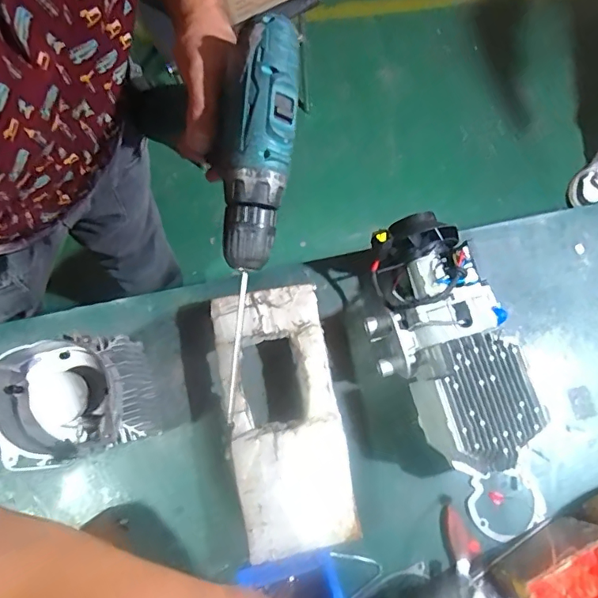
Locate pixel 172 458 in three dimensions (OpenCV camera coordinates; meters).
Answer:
(-0.170, 0.215, 0.653)

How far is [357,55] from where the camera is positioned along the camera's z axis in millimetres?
1674

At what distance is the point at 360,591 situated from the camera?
626 mm

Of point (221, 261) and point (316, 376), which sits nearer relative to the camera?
point (316, 376)

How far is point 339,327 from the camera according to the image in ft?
2.34

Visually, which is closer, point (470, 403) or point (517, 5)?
point (470, 403)

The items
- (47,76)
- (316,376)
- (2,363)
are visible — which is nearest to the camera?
(47,76)

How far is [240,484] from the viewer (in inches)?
23.33

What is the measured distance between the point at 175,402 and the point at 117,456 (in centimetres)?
10.0

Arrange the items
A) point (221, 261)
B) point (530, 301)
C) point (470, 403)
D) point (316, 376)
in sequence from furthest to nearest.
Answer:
point (221, 261)
point (530, 301)
point (316, 376)
point (470, 403)

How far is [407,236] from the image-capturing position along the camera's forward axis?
61.9 cm

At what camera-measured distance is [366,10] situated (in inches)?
64.81

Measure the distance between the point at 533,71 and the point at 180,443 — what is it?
5.614 ft

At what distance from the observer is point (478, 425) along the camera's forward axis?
0.56 meters

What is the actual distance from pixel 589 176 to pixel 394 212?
2.075ft

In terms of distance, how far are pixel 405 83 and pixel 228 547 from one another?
158.3cm

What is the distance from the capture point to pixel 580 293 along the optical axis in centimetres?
75.0

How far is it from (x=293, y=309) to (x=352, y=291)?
0.382 feet

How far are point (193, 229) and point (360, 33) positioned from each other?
0.91 meters

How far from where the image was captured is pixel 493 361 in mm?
579

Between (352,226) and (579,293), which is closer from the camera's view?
(579,293)

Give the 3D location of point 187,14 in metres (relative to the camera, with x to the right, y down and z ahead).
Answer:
(-0.090, -0.230, 0.390)

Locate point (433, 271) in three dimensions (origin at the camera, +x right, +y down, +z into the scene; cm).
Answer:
(17.9, -3.6, 64.0)
